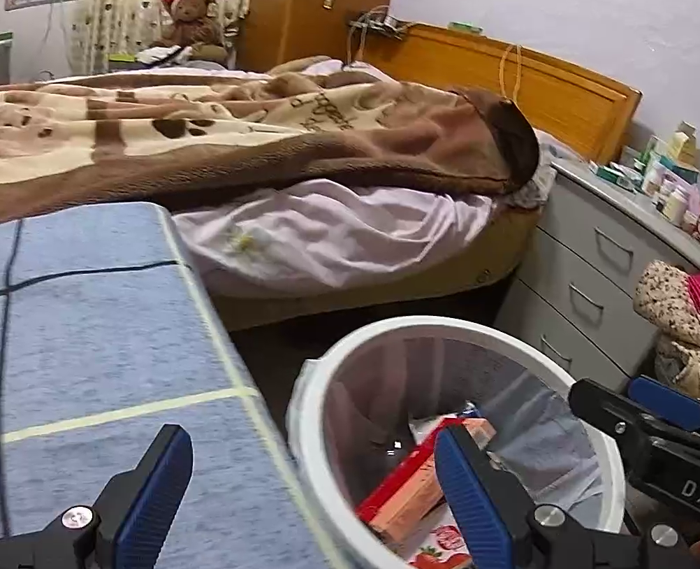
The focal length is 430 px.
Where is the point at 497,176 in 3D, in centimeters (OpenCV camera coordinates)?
(30.7, -22.5, 83.5)

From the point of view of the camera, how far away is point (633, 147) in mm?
1037

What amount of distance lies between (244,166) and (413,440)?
44.6cm

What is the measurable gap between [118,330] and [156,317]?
0.102 feet

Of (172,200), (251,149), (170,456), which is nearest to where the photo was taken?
(170,456)

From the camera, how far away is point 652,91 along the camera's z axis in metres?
0.941

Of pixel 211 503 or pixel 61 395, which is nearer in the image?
pixel 211 503

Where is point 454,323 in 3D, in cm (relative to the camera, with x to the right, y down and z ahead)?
(8.7, 3.1, 35.0)

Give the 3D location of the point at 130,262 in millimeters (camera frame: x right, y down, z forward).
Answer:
(-188, -22, 337)

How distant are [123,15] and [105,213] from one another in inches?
90.95

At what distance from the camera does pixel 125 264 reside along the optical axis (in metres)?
0.333

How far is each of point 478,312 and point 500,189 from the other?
35.3 centimetres

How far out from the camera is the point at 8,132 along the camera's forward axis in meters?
0.711

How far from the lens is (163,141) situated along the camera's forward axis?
0.775 metres

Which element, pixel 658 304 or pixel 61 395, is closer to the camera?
pixel 61 395

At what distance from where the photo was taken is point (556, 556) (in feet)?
0.198

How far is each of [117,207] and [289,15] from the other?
1.741 m

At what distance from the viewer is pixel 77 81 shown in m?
1.269

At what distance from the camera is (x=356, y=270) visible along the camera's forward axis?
655 mm

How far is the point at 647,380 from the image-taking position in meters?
0.206

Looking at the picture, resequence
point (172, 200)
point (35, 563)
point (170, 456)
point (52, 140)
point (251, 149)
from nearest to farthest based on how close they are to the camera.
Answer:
point (35, 563)
point (170, 456)
point (172, 200)
point (251, 149)
point (52, 140)

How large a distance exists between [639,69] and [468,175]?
2.614ft

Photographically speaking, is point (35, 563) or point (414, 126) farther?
point (414, 126)
